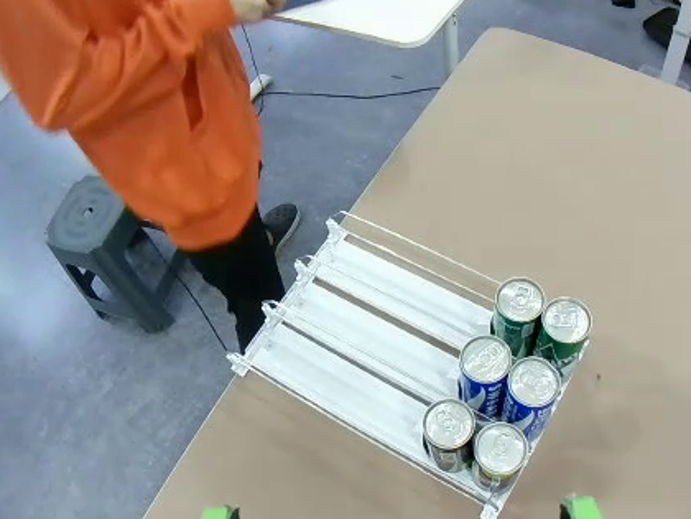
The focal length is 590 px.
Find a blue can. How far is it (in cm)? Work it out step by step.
Position in the image: (533, 389)
Endpoints: (507, 388), (553, 407)
Apparent span = sqrt((553 - 507)^2 + (407 - 388)^2) = 50 px
Actual span ≈ 4.9 cm
Distance = focal length * actual span / apparent span = 590 * 4.9 / 50 = 57.8 cm
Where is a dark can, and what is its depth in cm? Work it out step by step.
Position in the image: (519, 300)
Endpoints: (493, 314), (539, 320)
Apparent span = sqrt((539 - 493)^2 + (320 - 314)^2) = 46 px
Actual span ≈ 4.7 cm
Distance = focal length * actual span / apparent span = 590 * 4.7 / 46 = 60.3 cm
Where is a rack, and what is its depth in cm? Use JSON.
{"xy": [364, 336], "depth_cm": 74.7}
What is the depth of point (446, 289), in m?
0.77
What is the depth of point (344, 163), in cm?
206.5
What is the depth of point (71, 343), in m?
1.84
